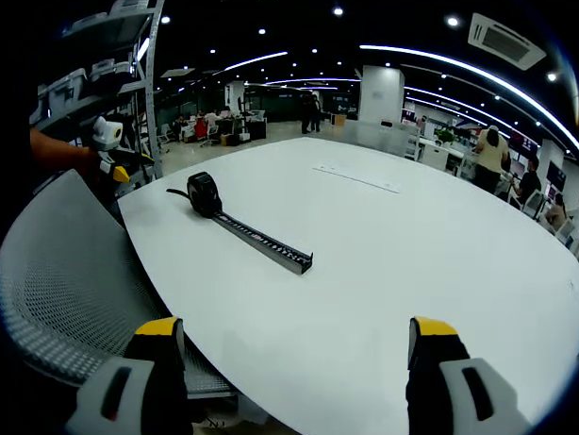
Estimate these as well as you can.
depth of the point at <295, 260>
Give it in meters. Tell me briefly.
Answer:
About 0.275 meters.
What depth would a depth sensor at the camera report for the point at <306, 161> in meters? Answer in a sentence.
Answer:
The point at <306, 161> sits about 0.748 meters away.
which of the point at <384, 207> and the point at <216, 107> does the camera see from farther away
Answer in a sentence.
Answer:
The point at <216, 107> is more distant.
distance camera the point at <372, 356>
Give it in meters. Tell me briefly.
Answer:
About 0.163 meters from the camera.
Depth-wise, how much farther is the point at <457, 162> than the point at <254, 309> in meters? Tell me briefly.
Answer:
2.061 meters more distance.
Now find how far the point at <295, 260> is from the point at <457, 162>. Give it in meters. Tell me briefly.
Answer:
Approximately 3.501 meters.
